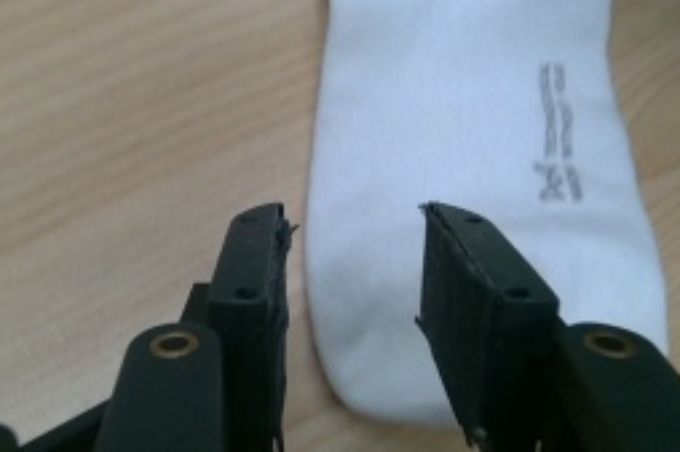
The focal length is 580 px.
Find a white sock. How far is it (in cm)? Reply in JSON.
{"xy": [469, 119], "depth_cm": 15.3}
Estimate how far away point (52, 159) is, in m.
0.146
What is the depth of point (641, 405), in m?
0.057
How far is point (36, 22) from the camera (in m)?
0.164
